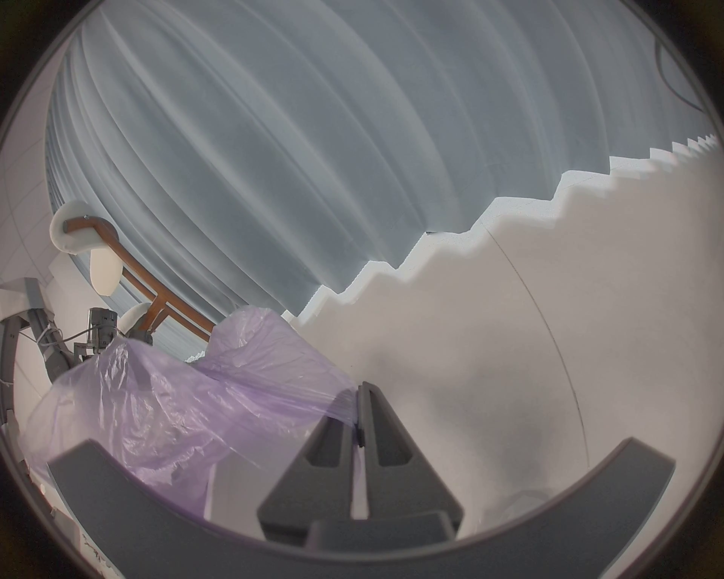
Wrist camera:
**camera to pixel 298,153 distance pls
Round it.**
It's about 38 centimetres away.

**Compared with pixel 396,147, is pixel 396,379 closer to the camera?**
Yep.

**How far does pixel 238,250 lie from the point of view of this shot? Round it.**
Around 51 centimetres.

